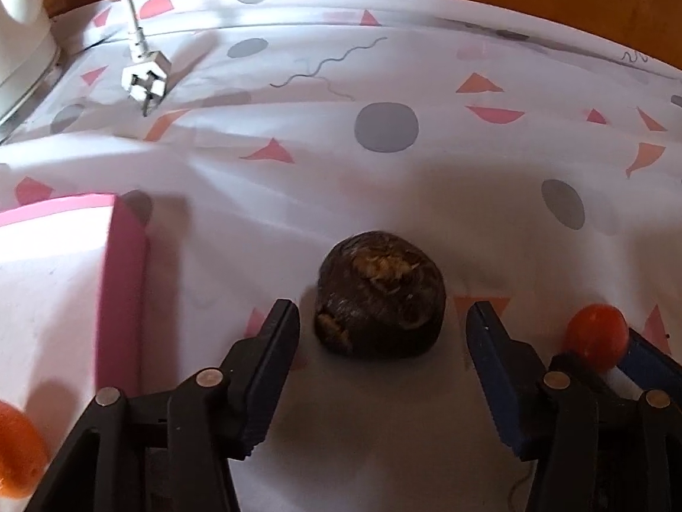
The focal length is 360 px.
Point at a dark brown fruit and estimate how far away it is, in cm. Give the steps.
Location: (382, 302)
Endpoints: (316, 291), (446, 301)
Apparent span = sqrt((446 - 316)^2 + (301 - 291)^2) = 130 px
True span ≈ 4.4 cm
Depth = focal length * true span / apparent span = 360 * 4.4 / 130 = 12.2 cm
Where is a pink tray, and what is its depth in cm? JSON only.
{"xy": [122, 272], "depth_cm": 10.4}
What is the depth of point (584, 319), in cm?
12.0
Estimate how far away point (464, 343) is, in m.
0.128
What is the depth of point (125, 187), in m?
0.143
